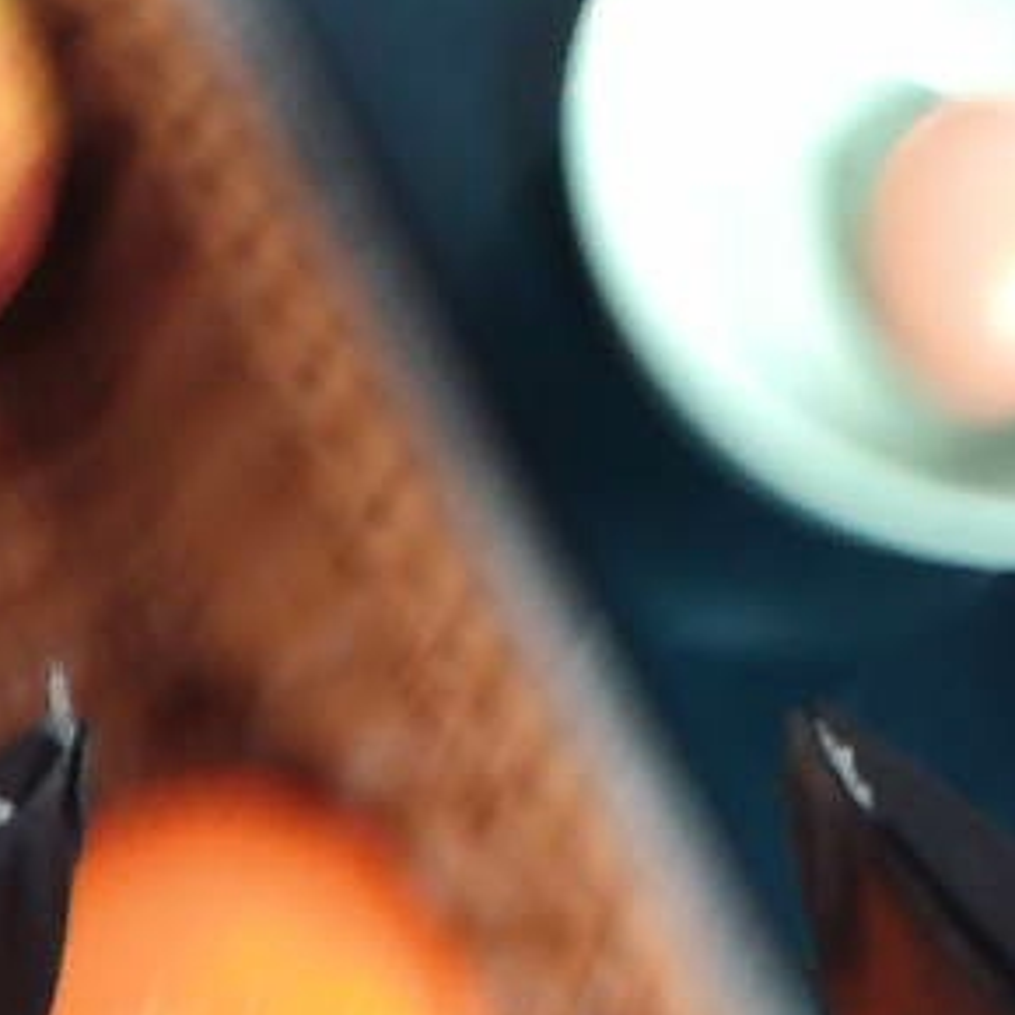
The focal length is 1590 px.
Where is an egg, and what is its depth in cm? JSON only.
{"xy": [995, 208], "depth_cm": 31.1}
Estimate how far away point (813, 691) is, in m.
0.289
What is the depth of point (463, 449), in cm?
29.3
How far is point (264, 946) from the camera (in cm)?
20.2
